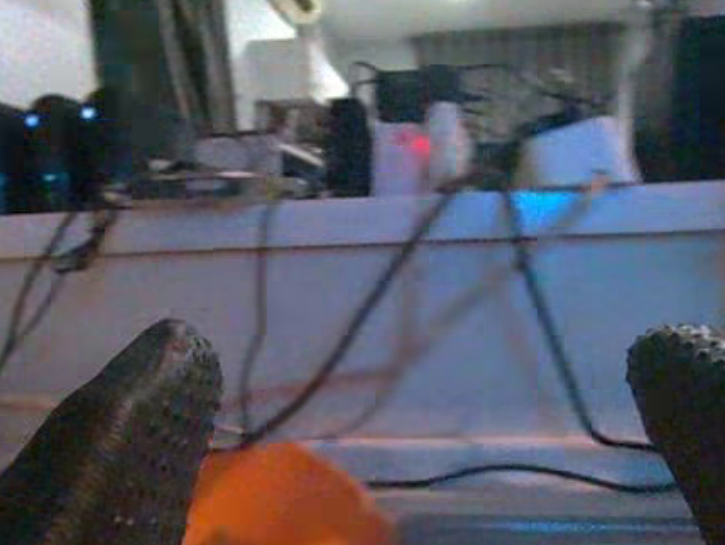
How far is pixel (59, 488) from where the picture was taken? In cm, please. Number only. 6.3
Which is nearer in depth, pixel (665, 352) or pixel (352, 505)? pixel (665, 352)
Does the camera see pixel (426, 513) at a greater distance than pixel (365, 77)? No
Work out how far pixel (59, 488) is from pixel (665, 352). In cm, please. Number only. 7.4
What is the direct line distance between pixel (362, 298) and pixel (352, 505)? In cm, please. Number only. 17.2
Compute the depth of pixel (381, 148) in camera coordinates. In cm, please. Number only. 57.3
